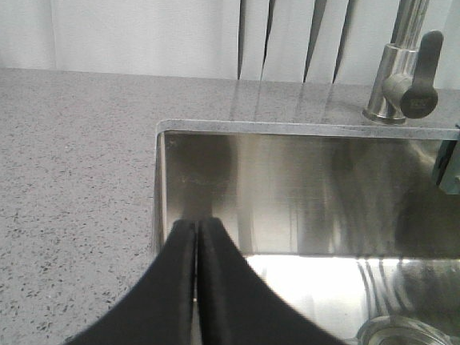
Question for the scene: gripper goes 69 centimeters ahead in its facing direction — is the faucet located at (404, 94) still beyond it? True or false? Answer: false
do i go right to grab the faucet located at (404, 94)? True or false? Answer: true
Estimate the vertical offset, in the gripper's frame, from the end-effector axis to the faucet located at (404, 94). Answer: 3.0 centimeters down
